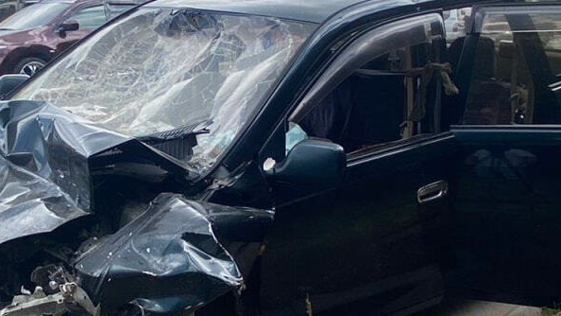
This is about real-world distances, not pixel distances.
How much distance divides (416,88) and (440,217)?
0.59 metres

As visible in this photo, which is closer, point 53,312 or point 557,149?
point 53,312

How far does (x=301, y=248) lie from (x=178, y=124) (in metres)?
0.72

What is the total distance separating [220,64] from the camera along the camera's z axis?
3600mm

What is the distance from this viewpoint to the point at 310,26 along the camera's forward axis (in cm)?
353

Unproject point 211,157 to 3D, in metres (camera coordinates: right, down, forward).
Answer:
(-0.26, 0.00, 3.10)

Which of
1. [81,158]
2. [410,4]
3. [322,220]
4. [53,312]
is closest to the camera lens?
[53,312]

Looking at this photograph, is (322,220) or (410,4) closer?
(322,220)

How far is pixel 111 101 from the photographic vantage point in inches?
147

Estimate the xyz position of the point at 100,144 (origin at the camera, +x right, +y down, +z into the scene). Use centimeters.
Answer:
(-62, -5, 279)

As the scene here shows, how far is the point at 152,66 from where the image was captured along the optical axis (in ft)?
12.6

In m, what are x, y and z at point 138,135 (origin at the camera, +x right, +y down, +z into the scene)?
(-0.57, -0.09, 3.27)

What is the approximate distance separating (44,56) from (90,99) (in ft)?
32.6

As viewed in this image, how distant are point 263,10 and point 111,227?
1.38 metres

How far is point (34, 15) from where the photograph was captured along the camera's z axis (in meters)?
13.8

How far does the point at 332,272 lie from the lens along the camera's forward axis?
3.35m

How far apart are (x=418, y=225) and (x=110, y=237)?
5.24ft

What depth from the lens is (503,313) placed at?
4.71 m

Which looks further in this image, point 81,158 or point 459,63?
point 459,63

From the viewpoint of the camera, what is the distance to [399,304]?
147 inches

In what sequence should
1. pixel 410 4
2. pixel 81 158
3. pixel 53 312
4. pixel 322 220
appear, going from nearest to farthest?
pixel 53 312
pixel 81 158
pixel 322 220
pixel 410 4

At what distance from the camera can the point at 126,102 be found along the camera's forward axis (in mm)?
3665

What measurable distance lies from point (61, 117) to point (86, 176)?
1.40ft
